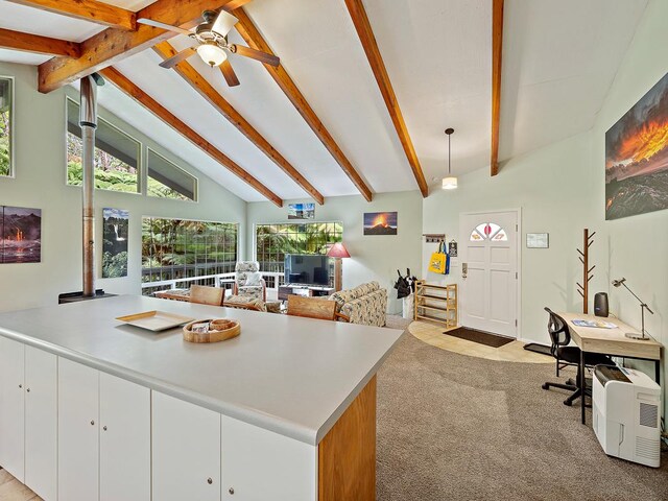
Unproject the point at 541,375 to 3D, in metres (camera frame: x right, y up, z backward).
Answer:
(2.41, -1.45, -3.65)

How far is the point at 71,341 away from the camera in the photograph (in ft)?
5.21

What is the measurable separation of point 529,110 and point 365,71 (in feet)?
6.98

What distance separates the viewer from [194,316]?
83.9 inches

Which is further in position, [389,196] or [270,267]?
[270,267]

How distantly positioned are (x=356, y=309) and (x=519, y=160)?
11.6 feet

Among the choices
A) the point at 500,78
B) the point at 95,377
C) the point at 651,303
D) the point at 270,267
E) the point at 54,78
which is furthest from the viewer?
the point at 270,267

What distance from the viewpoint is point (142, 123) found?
569 cm

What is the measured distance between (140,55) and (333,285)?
5.25 metres

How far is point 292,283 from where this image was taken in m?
7.54

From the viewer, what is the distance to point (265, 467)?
0.99 m

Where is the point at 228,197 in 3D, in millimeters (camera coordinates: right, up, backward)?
(-2694, 1340, -7977)

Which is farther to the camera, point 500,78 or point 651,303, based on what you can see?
point 500,78

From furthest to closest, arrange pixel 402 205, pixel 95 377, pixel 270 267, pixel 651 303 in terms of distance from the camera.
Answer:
pixel 270 267, pixel 402 205, pixel 651 303, pixel 95 377

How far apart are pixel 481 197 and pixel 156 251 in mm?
6251

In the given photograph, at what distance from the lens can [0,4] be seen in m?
3.00

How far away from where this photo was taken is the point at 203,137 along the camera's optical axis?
573 centimetres

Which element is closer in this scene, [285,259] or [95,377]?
[95,377]

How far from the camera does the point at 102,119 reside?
17.6 ft

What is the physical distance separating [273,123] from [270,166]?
1601 millimetres

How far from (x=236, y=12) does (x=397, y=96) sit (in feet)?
6.43

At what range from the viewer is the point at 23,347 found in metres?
1.81

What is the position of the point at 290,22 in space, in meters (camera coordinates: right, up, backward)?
(-0.43, 2.27, -3.12)
